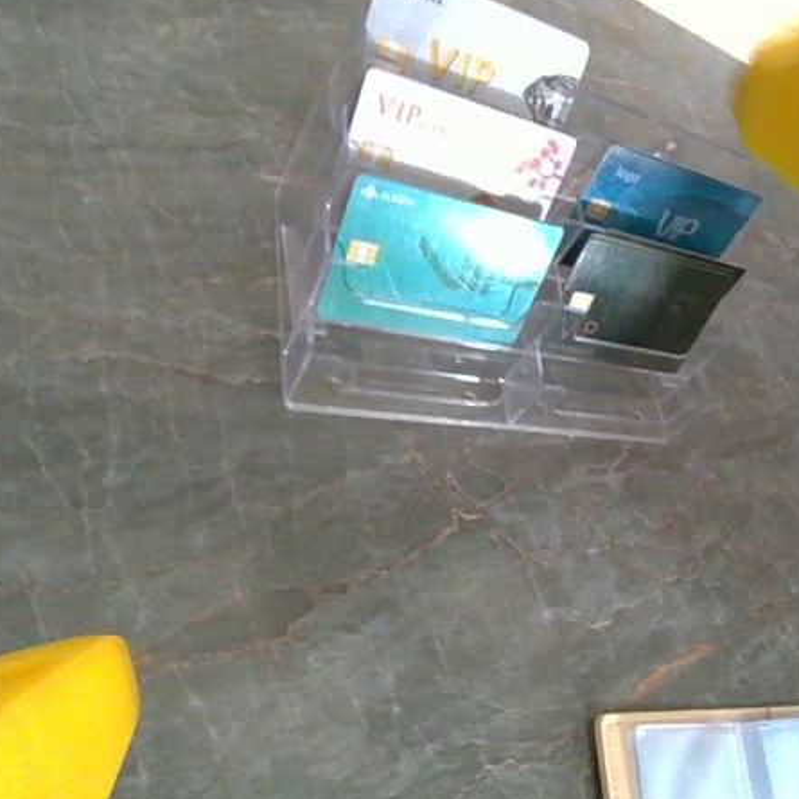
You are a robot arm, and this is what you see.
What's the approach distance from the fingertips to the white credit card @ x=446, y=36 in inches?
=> 8.0 inches.
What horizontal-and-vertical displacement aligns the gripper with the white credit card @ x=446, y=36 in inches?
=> 0.5 inches left; 3.2 inches up.
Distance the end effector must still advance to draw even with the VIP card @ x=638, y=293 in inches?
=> 9.0 inches.
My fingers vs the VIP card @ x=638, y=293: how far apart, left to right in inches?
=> 2.7 inches right.
